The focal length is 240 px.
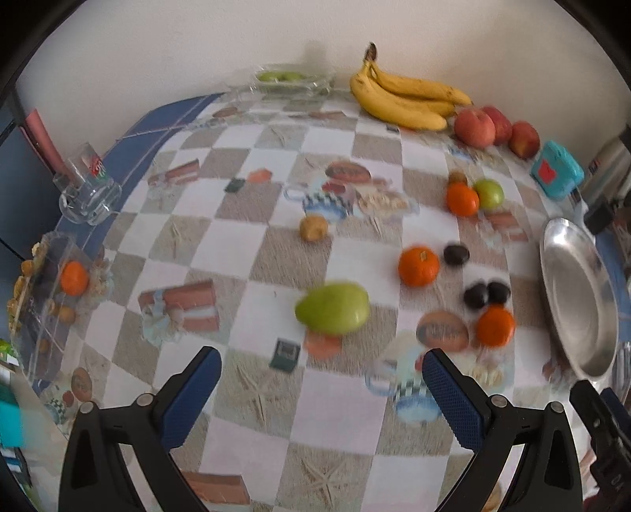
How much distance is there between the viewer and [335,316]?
16.1 cm

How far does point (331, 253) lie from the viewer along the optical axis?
21.9cm

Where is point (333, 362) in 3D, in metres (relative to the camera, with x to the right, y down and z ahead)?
(0.011, 0.065, 0.176)

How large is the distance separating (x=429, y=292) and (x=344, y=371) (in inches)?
4.01

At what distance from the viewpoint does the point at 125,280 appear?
0.209 metres

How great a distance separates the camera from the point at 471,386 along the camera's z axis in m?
0.070

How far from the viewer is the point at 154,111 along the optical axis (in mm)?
423

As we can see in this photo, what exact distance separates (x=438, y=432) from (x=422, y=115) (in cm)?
40.0

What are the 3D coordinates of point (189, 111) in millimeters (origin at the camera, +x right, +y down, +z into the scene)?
(-285, -361, 379)

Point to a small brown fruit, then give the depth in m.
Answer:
(314, 227), 0.207 m

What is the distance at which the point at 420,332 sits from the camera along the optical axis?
185mm

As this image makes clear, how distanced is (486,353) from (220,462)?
9.67 inches

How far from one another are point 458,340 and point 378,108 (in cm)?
33.6

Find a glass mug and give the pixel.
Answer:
[89, 189]

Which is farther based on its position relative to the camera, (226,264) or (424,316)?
(226,264)

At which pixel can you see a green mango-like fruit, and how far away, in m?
(333, 307), 0.162 m

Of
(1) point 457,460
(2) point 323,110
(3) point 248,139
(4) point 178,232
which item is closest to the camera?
(1) point 457,460

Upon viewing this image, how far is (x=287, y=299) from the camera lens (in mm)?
200

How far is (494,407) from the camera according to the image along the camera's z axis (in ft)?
0.189

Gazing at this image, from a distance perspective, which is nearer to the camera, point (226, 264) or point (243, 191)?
point (226, 264)
